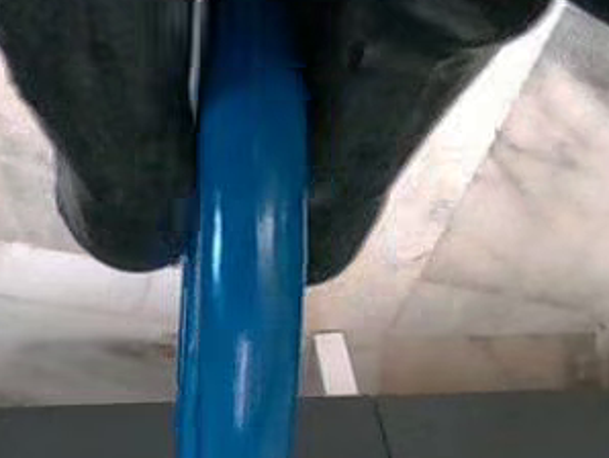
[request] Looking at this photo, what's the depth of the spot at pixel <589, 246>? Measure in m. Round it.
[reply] Roughly 1.04 m
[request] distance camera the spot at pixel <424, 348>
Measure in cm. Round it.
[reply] Roughly 108 cm
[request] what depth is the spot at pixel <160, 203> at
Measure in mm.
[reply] Roughly 75 mm
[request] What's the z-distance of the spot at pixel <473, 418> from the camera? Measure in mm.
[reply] Roughly 814 mm
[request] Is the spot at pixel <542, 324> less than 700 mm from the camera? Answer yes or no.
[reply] No
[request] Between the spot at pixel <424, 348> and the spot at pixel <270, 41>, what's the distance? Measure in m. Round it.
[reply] Roughly 1.04 m
